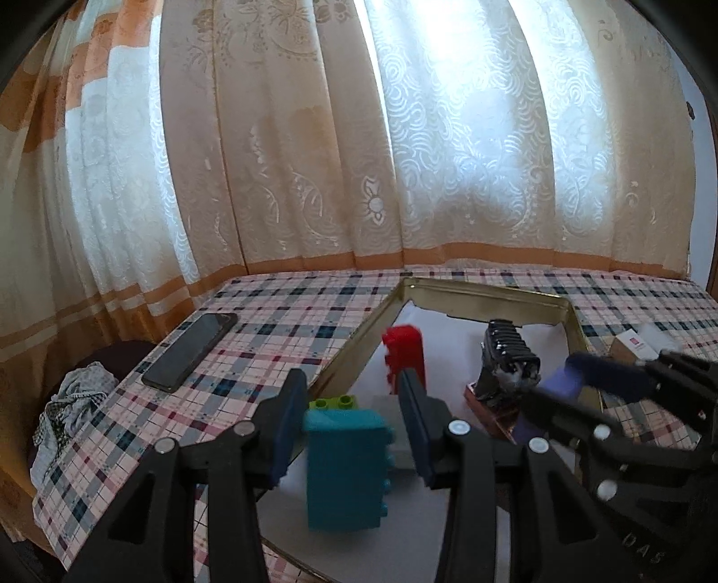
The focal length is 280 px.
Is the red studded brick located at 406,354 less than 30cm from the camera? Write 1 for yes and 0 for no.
1

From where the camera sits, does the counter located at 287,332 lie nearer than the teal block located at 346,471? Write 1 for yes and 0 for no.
0

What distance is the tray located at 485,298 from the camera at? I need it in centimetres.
roughly 27.6cm

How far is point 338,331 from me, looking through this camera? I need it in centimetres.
roughly 32.3cm

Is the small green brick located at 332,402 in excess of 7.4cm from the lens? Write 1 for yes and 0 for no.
1

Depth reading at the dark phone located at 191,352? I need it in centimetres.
roughly 30.3cm

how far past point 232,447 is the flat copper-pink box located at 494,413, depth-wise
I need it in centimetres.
roughly 9.6cm

